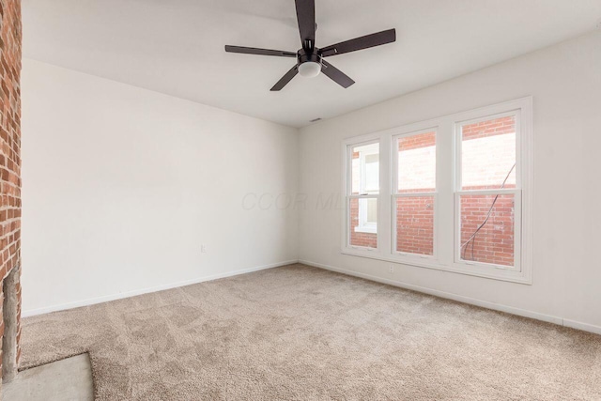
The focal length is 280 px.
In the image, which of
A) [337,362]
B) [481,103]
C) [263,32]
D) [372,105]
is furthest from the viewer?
[372,105]

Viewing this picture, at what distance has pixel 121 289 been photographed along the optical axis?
3523 millimetres

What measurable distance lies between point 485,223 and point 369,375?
2386 mm

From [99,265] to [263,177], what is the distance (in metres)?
2.75

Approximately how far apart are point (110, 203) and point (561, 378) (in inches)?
180

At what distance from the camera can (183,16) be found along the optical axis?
2.30 m

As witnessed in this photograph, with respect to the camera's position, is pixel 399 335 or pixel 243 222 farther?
pixel 243 222

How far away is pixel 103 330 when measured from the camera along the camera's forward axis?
2637 mm

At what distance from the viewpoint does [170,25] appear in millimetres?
2420

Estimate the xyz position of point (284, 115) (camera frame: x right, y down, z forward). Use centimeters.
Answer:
(-29, -148, 488)

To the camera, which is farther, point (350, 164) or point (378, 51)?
point (350, 164)

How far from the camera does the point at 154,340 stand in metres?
2.44

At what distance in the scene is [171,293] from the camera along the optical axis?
146 inches

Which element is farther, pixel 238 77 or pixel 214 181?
pixel 214 181

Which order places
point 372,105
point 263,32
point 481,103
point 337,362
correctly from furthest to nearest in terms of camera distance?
point 372,105
point 481,103
point 263,32
point 337,362

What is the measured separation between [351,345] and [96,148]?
3570 mm

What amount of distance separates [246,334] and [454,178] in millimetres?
2993

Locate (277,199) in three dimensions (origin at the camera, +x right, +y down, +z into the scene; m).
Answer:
(-0.44, -0.02, 5.31)

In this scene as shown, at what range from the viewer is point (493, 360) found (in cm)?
213

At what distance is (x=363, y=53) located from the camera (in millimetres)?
2822

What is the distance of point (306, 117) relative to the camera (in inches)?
196

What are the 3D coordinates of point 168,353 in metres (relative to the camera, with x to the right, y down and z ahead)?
(-1.06, 1.23, 2.23)

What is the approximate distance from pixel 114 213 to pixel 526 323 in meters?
4.73
